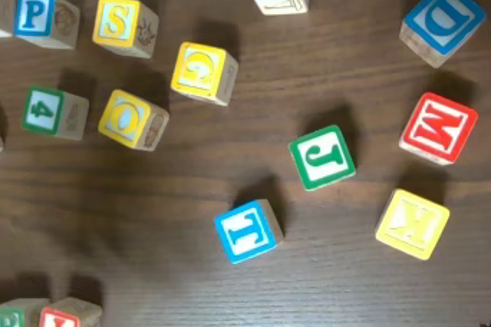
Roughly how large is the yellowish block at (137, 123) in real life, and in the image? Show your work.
Physical size ≈ 3.9 cm
Edge pixels: (104, 109), (161, 134)
Size in the image = √((161 − 104)² + (134 − 109)²) = 62 px
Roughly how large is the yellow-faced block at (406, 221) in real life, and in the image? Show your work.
Physical size ≈ 3.1 cm
Edge pixels: (385, 212), (440, 237)
Size in the image = √((440 − 385)² + (237 − 212)²) = 60 px
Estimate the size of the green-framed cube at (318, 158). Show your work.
Physical size ≈ 2.9 cm
Edge pixels: (297, 167), (347, 148)
Size in the image = √((347 − 297)² + (167 − 148)²) = 53 px
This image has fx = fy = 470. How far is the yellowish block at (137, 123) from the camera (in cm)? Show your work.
Depth = focal length × physical size / size in the image = 470 × 3.9 / 62 = 29.6 cm
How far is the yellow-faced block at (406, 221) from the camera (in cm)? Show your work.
Depth = focal length × physical size / size in the image = 470 × 3.1 / 60 = 24.3 cm
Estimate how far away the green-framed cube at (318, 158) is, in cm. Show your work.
Depth = focal length × physical size / size in the image = 470 × 2.9 / 53 = 25.7 cm
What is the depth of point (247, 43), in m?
0.305
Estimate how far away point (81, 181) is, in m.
0.340
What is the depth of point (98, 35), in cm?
30.2
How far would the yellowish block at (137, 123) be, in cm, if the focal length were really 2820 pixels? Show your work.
Depth = focal length × physical size / size in the image = 2820 × 3.9 / 62 = 177.4 cm
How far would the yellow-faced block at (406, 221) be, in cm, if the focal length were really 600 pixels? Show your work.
Depth = focal length × physical size / size in the image = 600 × 3.1 / 60 = 31.0 cm
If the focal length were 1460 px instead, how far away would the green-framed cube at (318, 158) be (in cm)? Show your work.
Depth = focal length × physical size / size in the image = 1460 × 2.9 / 53 = 79.9 cm
